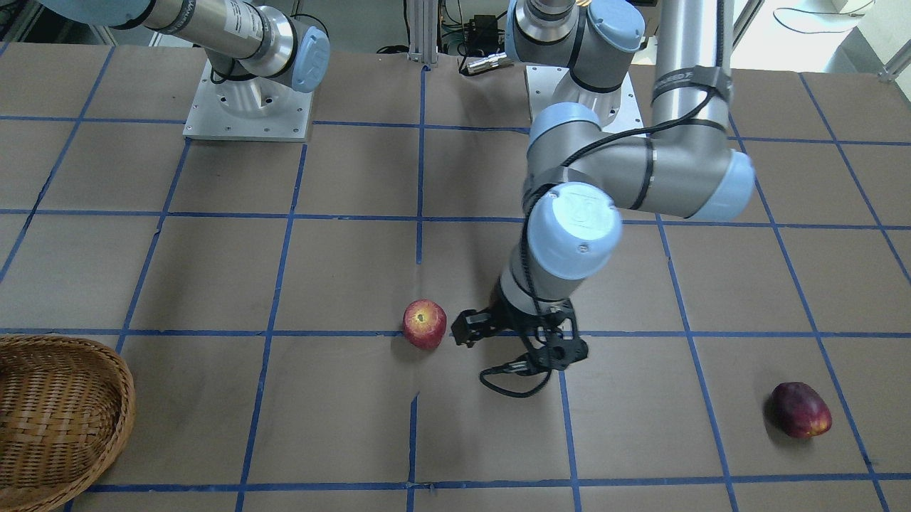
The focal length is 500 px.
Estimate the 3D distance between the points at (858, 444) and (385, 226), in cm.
87.9
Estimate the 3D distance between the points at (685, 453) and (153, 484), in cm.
79.9
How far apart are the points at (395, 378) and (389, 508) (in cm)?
19.1
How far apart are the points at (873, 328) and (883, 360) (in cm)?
6.3
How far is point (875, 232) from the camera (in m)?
1.003
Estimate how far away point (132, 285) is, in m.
0.874
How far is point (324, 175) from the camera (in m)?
1.019
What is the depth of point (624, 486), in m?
0.748
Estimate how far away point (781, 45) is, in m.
2.603
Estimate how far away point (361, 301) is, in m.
0.876
